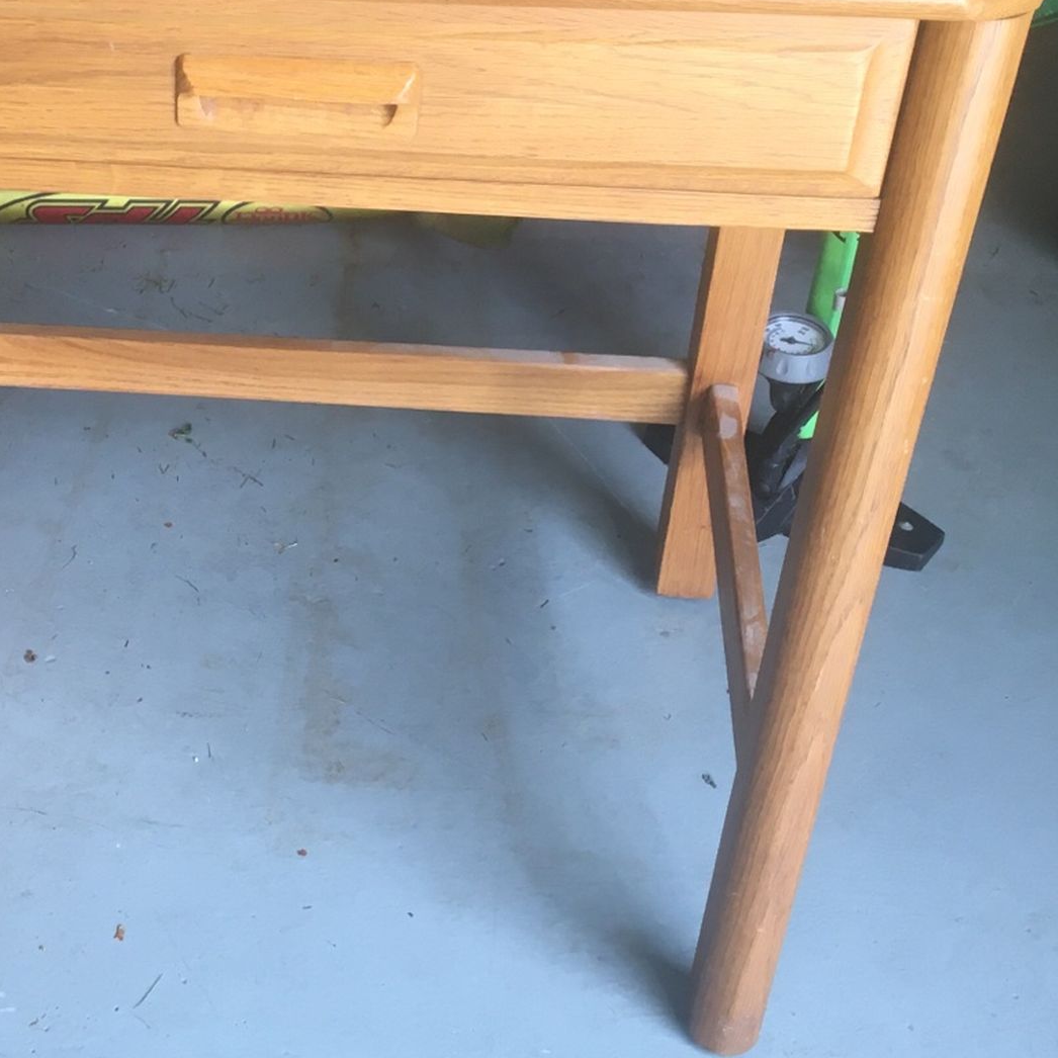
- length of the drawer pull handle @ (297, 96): 0.4ft.
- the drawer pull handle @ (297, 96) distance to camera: 4.5ft.
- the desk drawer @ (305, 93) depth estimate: 4.5ft.
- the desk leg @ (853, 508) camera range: 4.8ft.
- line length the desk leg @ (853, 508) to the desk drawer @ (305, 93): 1.2ft.
